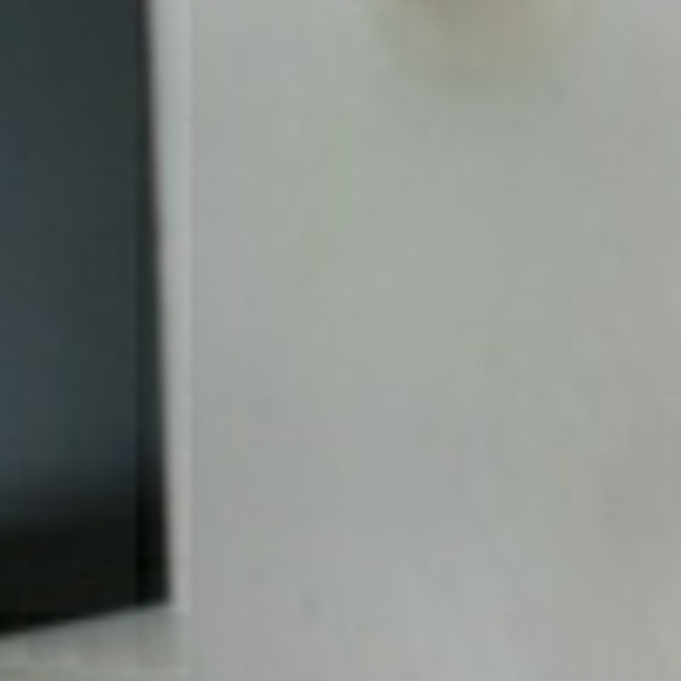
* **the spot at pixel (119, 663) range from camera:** 9.0 inches
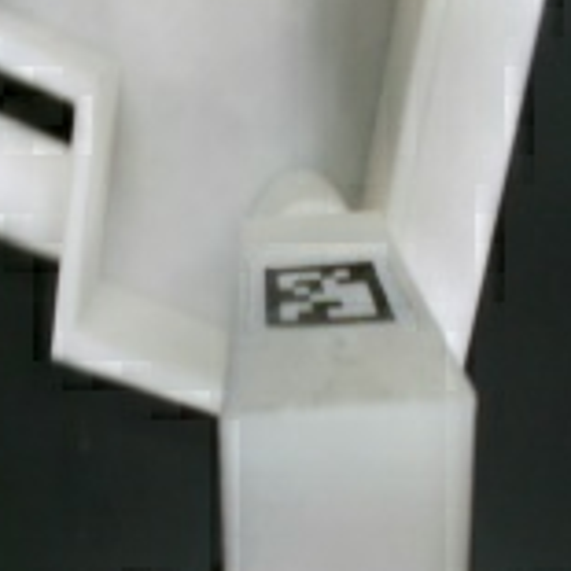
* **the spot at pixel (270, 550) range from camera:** 2.6 inches
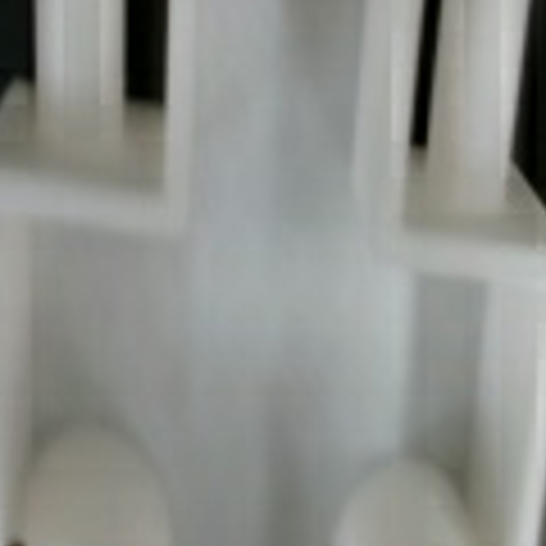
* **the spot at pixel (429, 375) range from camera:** 6.2 inches
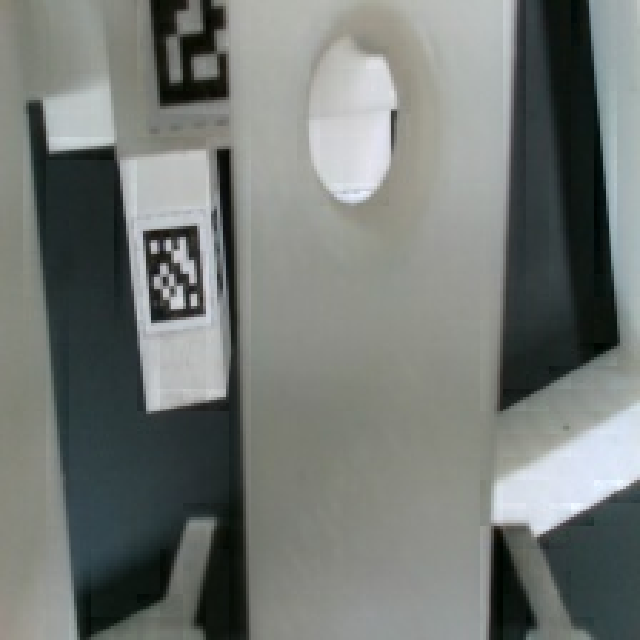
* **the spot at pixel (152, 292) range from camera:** 6.7 inches
